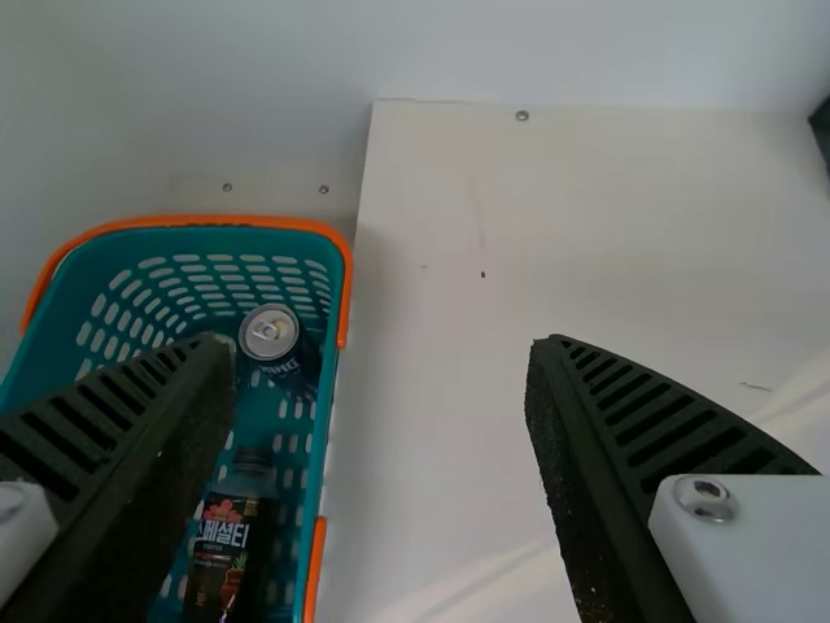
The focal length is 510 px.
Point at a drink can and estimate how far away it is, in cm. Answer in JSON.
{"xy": [275, 340], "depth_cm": 45.1}
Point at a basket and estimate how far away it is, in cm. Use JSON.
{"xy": [134, 286], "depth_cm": 51.3}
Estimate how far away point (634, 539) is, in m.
0.068
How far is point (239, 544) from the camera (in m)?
0.458
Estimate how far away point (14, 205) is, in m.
0.495
